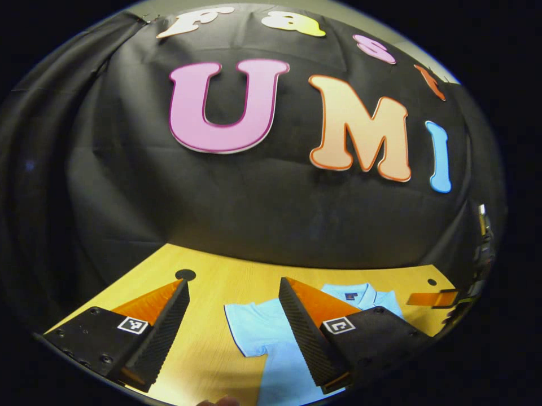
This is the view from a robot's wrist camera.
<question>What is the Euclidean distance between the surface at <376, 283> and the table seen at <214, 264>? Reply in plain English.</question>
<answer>Taking depth into account, the surface at <376, 283> and the table seen at <214, 264> are 47.5cm apart.</answer>
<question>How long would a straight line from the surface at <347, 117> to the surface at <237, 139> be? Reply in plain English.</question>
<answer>Going straight from the surface at <347, 117> to the surface at <237, 139> covers 28.6cm.</answer>
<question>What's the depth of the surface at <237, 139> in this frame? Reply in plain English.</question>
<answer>The camera is separated from the surface at <237, 139> by 38.8cm.</answer>
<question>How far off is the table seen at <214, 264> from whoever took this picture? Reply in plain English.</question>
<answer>The estimated depth of the table seen at <214, 264> from the camera is 43.0cm.</answer>
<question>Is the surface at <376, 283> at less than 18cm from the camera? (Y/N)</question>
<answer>N</answer>
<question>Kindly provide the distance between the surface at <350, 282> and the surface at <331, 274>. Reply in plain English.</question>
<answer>The vector from the surface at <350, 282> to the surface at <331, 274> has a length of 6.4cm.</answer>
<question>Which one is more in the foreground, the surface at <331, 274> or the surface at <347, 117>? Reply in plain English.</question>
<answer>Comparing the surface at <331, 274> with the surface at <347, 117>, the nearer to the camera is the surface at <347, 117>.</answer>
